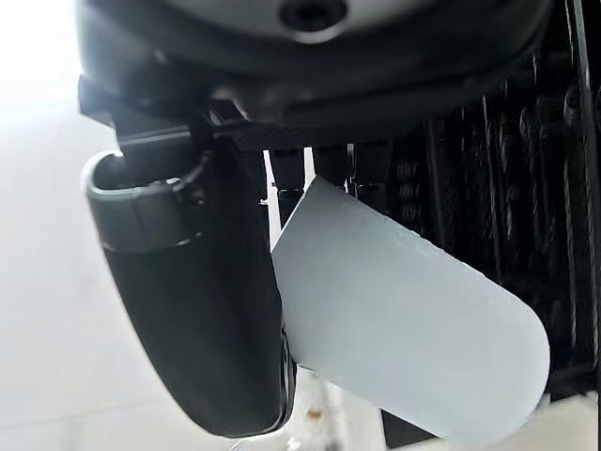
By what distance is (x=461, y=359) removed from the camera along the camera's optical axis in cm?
11.5

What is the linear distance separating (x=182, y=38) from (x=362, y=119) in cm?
3.8

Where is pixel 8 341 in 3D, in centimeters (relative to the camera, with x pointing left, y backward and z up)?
(55.9, -53.4, -20.4)

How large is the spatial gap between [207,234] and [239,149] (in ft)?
0.109

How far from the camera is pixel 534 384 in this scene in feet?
0.371

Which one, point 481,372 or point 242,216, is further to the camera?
point 481,372

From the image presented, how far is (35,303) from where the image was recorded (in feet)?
1.742

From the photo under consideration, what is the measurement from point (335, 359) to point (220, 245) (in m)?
0.069

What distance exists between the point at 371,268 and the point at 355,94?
0.224 feet

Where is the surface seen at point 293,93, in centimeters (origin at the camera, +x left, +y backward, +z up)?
(0.1, -5.3, 2.7)

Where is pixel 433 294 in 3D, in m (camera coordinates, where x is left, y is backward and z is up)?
(-0.053, -0.113, -0.024)

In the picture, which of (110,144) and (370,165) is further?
(110,144)

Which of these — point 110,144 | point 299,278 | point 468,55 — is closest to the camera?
point 468,55

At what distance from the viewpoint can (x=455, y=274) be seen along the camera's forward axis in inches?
4.49

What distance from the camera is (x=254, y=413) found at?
0.083 m

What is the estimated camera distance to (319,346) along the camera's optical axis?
4.19 inches

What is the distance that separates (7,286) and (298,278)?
0.706 metres

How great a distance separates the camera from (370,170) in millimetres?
138

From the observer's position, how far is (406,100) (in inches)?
2.25

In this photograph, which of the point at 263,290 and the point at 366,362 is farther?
the point at 366,362

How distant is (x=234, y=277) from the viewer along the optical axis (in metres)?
0.072

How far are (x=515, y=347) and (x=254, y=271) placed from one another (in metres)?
0.114

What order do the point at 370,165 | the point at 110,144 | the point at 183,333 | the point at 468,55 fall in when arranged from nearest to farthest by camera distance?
the point at 468,55 < the point at 183,333 < the point at 370,165 < the point at 110,144
